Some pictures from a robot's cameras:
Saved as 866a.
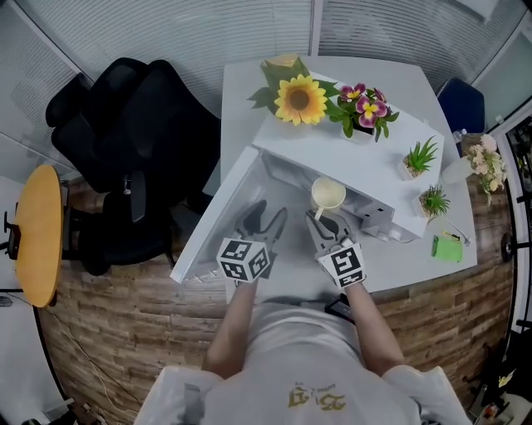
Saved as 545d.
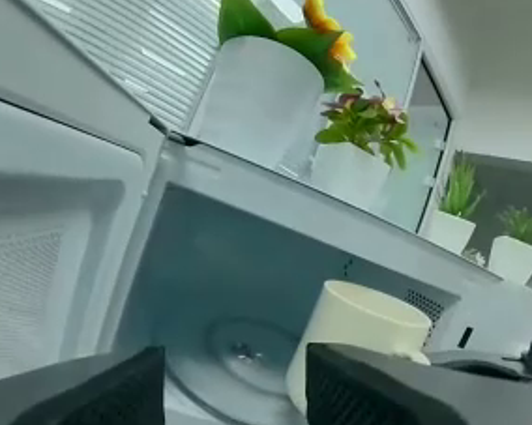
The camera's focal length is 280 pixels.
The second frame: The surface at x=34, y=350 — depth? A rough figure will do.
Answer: 106 mm
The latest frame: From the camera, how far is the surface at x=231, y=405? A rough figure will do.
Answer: 225 mm
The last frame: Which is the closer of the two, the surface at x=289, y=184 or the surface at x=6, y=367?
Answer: the surface at x=6, y=367
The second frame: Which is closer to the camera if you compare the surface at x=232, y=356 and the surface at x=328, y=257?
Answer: the surface at x=232, y=356
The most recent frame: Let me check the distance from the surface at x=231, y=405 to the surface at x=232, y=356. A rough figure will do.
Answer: 92 mm
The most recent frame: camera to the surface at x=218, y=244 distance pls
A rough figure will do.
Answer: 444 mm
